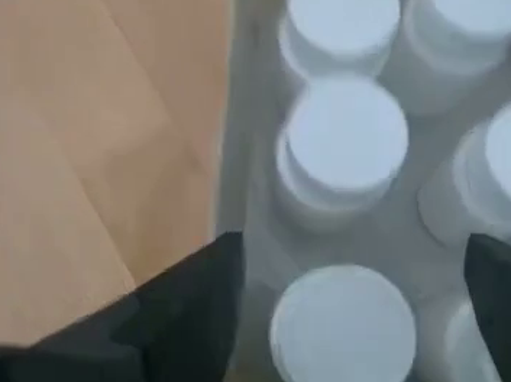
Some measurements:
Prompt: How big is the gap between the gripper tips and the white cap at (342, 326)?
Response: About 2.6 cm straight-line.

Prompt: Which direction, left or right, aligns the end effector with the bottle at (471, 3)?
Response: Right, that's it.

Prompt: How far is the bottle at (471, 3) in front of your fingers, counting only the direction they point?
Response: Estimated 7.2 cm.

